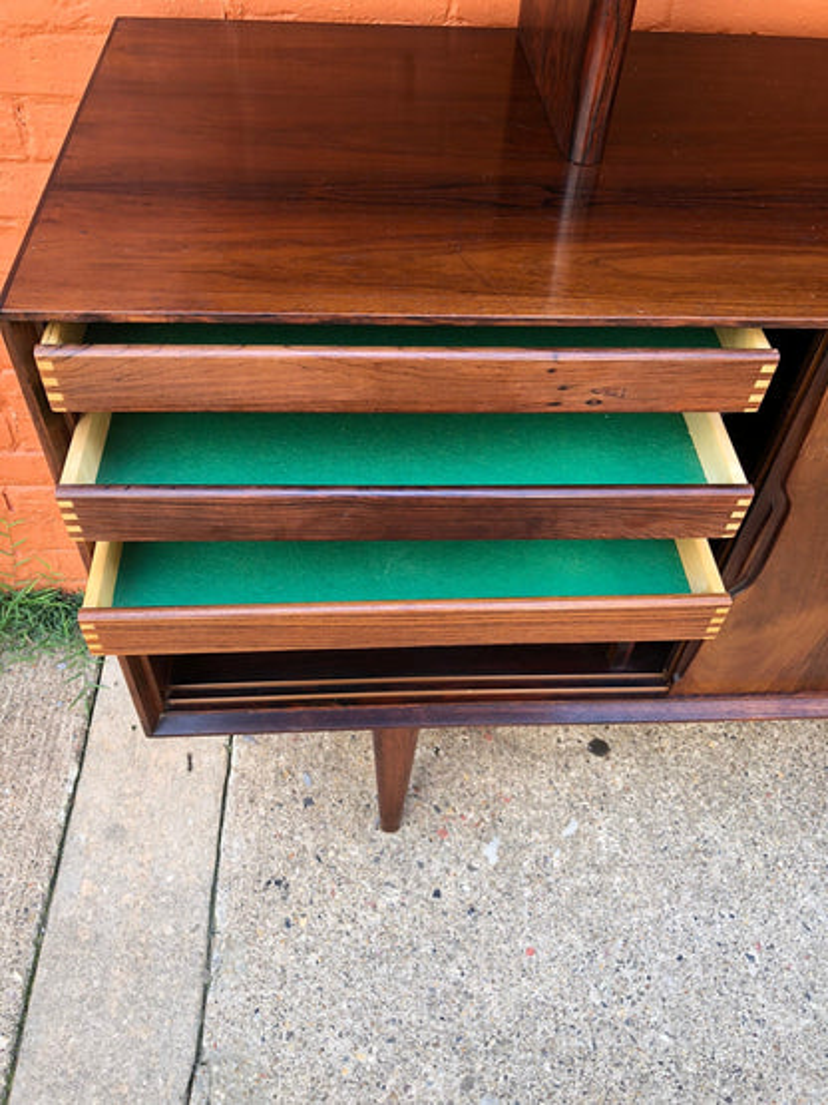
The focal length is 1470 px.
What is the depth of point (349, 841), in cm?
168.3
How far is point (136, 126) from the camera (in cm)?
131.1
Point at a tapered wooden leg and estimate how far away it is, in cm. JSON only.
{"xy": [393, 771], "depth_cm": 159.4}
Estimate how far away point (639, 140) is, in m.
1.34
